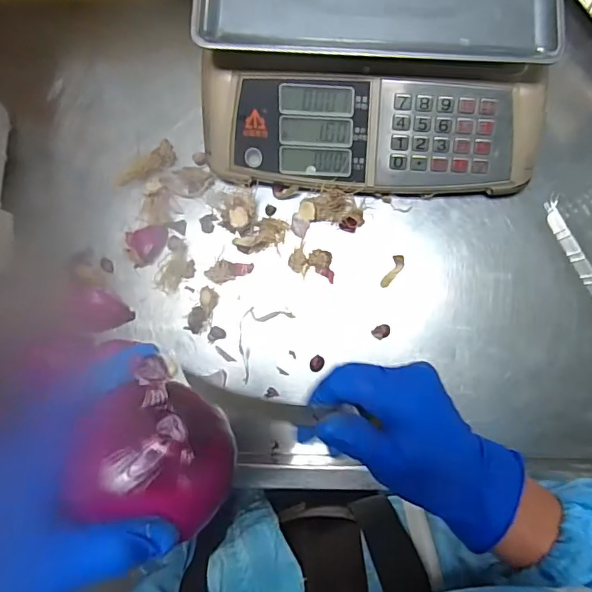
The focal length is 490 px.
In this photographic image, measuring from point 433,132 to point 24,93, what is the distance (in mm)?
454

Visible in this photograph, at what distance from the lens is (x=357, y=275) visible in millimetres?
512

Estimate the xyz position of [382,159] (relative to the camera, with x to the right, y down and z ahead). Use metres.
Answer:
(0.089, -0.141, 0.482)

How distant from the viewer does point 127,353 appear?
0.294 metres

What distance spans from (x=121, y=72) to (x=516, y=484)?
1.844 feet

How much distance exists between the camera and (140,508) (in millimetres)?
269

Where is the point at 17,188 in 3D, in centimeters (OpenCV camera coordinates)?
(-30.3, -12.3, 57.3)

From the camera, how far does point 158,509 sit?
0.899 feet

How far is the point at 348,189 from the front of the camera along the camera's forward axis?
49.4 centimetres

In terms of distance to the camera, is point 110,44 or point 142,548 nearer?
point 142,548

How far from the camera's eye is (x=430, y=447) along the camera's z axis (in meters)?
0.300

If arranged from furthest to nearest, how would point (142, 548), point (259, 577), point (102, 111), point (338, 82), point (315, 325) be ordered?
1. point (102, 111)
2. point (315, 325)
3. point (338, 82)
4. point (259, 577)
5. point (142, 548)

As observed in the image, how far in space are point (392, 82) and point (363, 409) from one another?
12.64 inches

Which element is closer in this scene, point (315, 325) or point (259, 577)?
point (259, 577)

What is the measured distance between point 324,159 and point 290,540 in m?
0.344

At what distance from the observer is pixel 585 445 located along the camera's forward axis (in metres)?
0.479

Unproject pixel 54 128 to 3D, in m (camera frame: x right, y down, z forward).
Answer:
(-0.266, -0.191, 0.570)

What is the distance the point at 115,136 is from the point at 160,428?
402 mm

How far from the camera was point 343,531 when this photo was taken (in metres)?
0.395

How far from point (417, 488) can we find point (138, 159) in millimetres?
443

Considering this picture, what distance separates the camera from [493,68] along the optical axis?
1.415ft

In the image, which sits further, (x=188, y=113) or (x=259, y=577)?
(x=188, y=113)

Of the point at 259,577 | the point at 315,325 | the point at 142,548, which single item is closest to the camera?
the point at 142,548
